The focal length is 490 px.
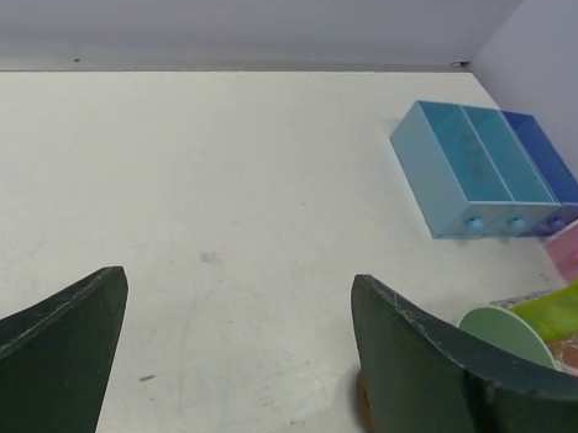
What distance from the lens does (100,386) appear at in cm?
12.5

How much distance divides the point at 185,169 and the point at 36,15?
0.233m

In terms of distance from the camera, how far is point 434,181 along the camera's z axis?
1.990ft

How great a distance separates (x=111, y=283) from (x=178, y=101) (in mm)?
469

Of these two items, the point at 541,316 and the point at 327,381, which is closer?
the point at 541,316

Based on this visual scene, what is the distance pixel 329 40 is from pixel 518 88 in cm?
37.0

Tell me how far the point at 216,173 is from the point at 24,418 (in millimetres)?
455

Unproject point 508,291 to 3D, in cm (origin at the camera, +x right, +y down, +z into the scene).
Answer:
(26.7, 9.2, 60.9)

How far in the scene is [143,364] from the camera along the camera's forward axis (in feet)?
1.262

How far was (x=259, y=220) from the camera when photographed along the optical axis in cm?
51.7

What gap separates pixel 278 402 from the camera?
413 millimetres

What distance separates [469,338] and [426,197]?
546mm

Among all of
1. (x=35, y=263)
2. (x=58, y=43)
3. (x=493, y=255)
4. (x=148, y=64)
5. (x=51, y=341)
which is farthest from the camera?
(x=493, y=255)

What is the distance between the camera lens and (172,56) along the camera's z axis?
62.2 centimetres

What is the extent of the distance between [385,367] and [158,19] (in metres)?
0.567

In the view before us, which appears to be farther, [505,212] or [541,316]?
[505,212]

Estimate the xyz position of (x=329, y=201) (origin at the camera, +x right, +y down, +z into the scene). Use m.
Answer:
(0.046, -0.017, 0.574)

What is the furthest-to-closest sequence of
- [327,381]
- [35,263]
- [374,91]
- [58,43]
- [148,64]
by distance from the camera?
[374,91], [148,64], [58,43], [327,381], [35,263]

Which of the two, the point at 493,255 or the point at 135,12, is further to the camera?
the point at 493,255

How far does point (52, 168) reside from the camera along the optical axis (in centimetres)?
45.1

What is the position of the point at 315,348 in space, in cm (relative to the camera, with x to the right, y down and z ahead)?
(2.5, 12.4, 45.7)

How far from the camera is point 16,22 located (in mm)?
502

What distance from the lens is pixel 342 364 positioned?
459 millimetres
